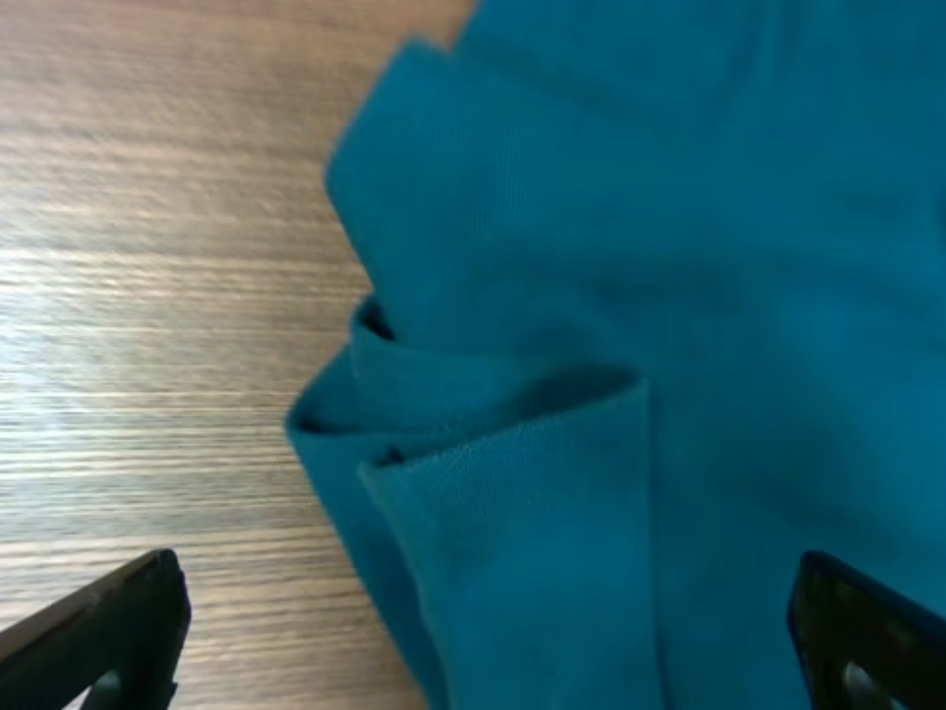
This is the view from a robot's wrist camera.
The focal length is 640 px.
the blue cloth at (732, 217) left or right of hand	Right
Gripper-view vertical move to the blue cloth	Up
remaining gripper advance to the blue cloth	122 millimeters
